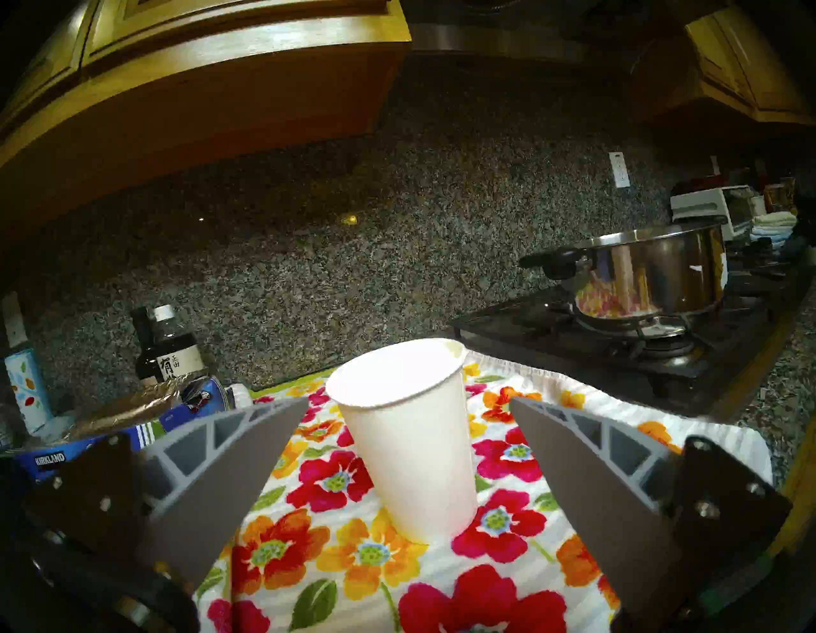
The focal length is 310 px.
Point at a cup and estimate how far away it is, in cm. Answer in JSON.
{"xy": [410, 442], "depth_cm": 14.9}
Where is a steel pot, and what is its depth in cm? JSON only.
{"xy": [649, 274], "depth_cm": 27.7}
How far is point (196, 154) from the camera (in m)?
0.50
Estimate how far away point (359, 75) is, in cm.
43.3
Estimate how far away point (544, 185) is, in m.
0.78
